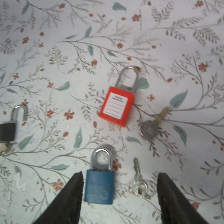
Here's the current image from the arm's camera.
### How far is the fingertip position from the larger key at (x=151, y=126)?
Roughly 10.1 cm.

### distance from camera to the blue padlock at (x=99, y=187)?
Roughly 16.8 cm.

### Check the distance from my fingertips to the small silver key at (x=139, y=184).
Roughly 9.5 cm.

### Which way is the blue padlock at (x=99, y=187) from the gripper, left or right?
Left.

